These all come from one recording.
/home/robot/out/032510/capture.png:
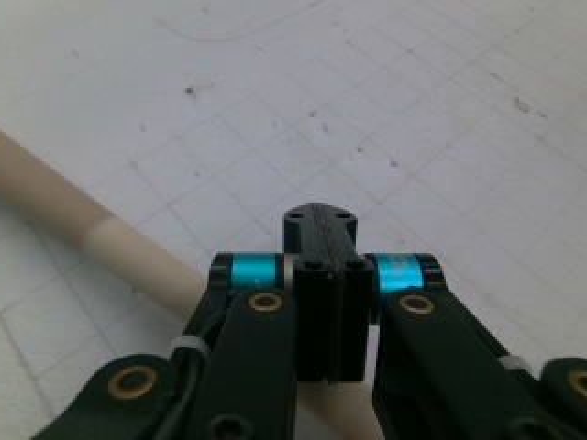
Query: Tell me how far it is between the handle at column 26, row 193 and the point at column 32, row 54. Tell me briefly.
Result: That's roughly 85 mm.
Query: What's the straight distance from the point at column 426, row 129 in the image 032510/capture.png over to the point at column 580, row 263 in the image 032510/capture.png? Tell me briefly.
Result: Around 75 mm.
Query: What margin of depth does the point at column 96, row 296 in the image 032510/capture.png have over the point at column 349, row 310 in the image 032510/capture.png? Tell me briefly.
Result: Around 42 mm, I think.
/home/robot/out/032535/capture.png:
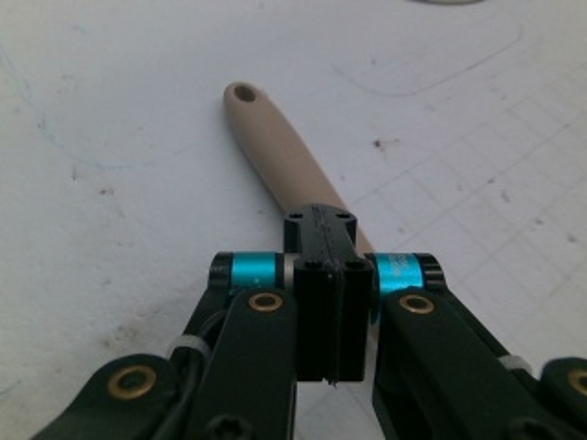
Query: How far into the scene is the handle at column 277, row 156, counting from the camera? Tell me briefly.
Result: Depth: 150 mm.
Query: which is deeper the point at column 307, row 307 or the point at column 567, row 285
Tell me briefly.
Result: The point at column 567, row 285 is deeper.
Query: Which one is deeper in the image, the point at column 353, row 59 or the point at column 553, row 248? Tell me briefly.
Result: I'd go with the point at column 353, row 59.
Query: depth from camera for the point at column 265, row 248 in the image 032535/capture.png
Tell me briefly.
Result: The point at column 265, row 248 in the image 032535/capture.png sits about 143 mm away.
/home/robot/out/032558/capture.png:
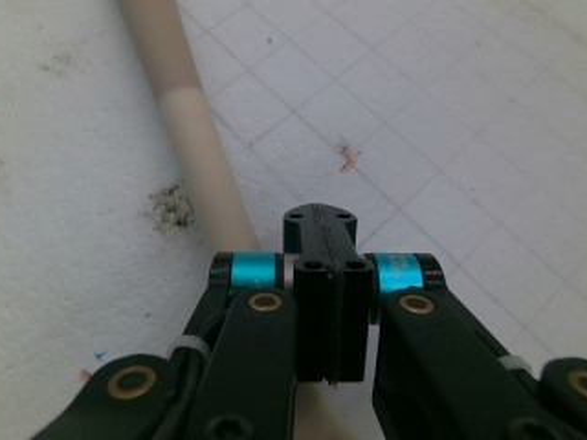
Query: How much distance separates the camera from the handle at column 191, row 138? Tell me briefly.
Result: Roughly 130 mm from the viewpoint.
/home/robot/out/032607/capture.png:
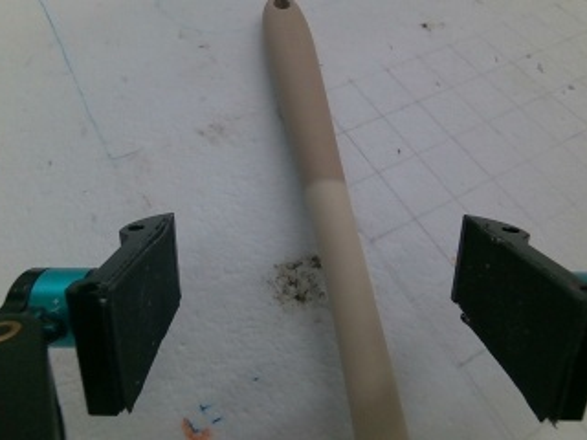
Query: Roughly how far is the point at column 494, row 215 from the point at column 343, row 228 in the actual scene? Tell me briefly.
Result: About 60 mm.
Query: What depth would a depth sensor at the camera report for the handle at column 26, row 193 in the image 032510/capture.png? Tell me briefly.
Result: 125 mm, roughly.
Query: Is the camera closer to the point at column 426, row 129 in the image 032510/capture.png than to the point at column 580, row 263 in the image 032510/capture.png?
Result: No.
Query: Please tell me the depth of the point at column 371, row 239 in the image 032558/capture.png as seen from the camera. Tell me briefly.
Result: Looks like 123 mm.
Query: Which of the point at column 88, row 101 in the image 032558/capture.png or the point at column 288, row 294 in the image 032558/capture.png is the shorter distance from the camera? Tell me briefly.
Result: Should be the point at column 288, row 294 in the image 032558/capture.png.
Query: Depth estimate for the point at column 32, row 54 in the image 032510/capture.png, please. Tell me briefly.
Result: Maybe 171 mm.
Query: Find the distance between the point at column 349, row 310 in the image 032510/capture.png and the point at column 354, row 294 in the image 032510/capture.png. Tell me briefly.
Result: They're about 3 mm apart.
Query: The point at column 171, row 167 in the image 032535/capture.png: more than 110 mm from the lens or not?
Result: Yes.
